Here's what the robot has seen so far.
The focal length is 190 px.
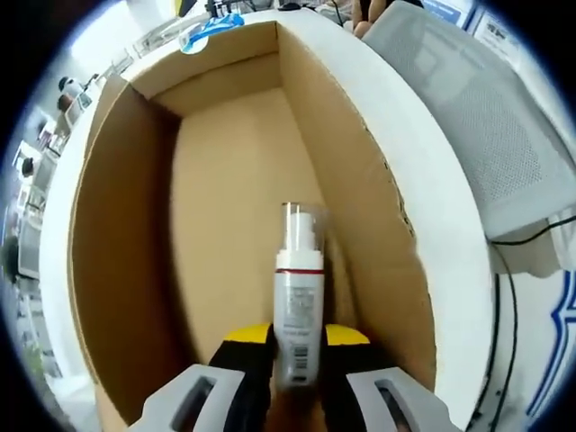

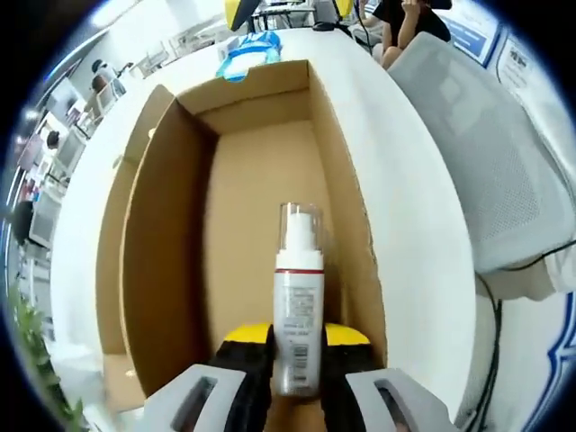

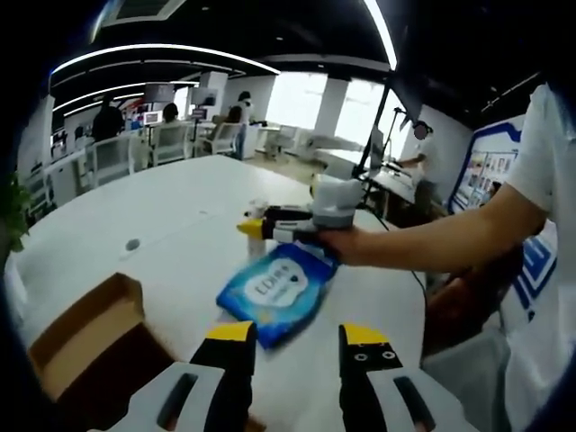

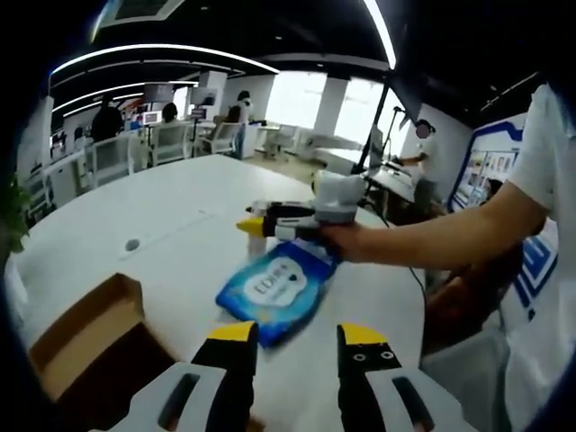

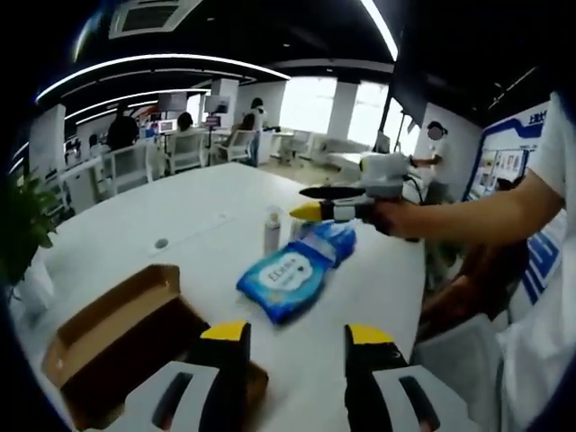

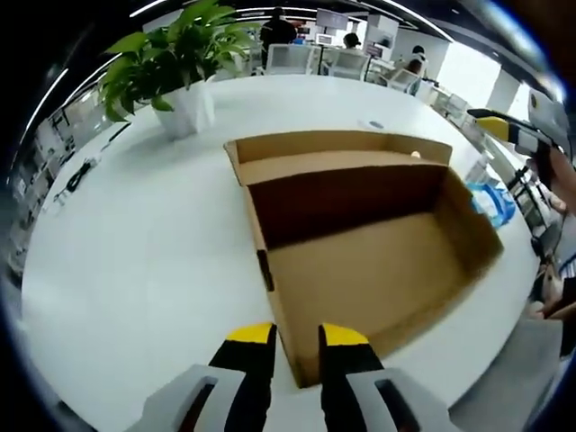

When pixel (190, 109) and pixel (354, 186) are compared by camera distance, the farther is pixel (190, 109).
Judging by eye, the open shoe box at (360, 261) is 216 millimetres from the camera.
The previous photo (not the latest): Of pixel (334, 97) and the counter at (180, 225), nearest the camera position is the counter at (180, 225).
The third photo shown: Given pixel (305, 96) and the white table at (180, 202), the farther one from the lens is pixel (305, 96).
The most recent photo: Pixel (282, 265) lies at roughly 209 millimetres from the camera.
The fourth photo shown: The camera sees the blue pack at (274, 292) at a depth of 266 millimetres.
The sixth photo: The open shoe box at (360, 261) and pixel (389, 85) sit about 3016 millimetres from each other.
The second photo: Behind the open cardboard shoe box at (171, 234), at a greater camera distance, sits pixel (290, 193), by 41 millimetres.
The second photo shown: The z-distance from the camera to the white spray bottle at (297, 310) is 92 millimetres.
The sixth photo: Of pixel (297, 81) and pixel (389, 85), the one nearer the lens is pixel (297, 81).
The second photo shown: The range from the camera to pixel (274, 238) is 176 millimetres.
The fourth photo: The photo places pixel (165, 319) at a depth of 215 millimetres.
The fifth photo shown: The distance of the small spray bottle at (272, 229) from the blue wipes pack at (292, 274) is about 106 millimetres.
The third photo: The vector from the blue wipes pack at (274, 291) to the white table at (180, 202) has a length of 428 millimetres.
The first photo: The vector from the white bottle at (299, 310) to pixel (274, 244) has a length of 54 millimetres.
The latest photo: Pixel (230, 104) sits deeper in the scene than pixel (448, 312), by 252 millimetres.
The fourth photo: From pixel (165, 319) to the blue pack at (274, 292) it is 182 millimetres.
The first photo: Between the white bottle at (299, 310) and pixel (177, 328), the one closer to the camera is the white bottle at (299, 310).
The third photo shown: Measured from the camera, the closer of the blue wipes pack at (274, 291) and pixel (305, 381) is pixel (305, 381).
